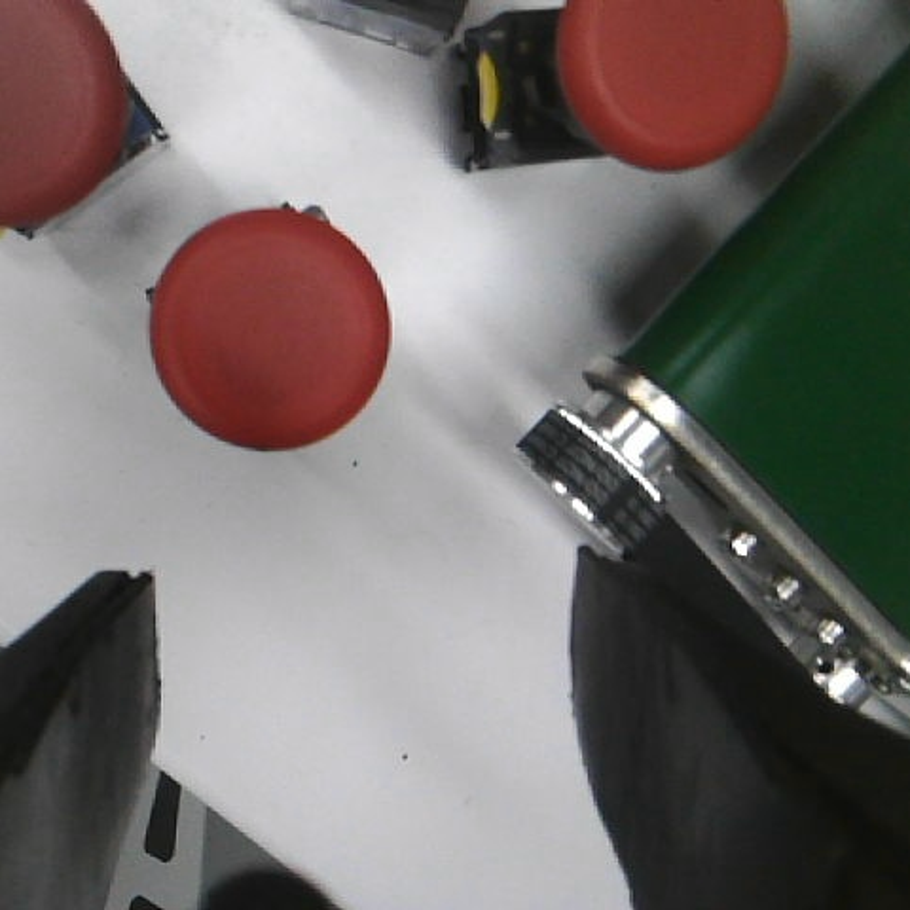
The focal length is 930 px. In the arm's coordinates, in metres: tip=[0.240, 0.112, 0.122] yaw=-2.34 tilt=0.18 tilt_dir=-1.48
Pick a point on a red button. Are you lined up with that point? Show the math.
Red button: at (272, 327)
Spot straight below the gripper: (296, 444)
Offset right in the picture ≈ -0.009 m
Offset up in the picture ≈ 0.038 m
Picture right, in the arm's axes = (cos(yaw), sin(yaw)) = (cos(-2.34), sin(-2.34)) = (-0.696, -0.718)
Picture up, in the arm's axes = (-sin(yaw), cos(yaw)) = (0.718, -0.696)
Move = offset right × picture right + offset up × picture up = -0.009 × (-0.696, -0.718) + 0.038 × (0.718, -0.696) = (0.034, -0.020) m
New position = tip + move = (0.240, 0.112) + (0.034, -0.020) = (0.274, 0.092) m
Length of the move = √(0.034² + (-0.020)²) = 0.039 m
Lined up (within 0.02 m)? 0.039 ≥ 0.02, so no
